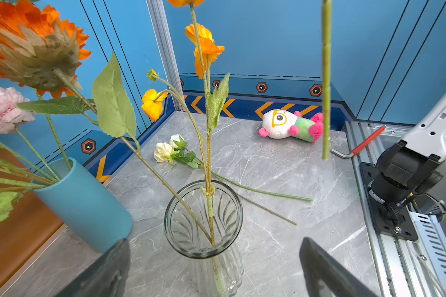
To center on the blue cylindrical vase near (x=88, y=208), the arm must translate left.
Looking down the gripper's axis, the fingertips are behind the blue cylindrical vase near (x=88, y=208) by 18.9 cm.
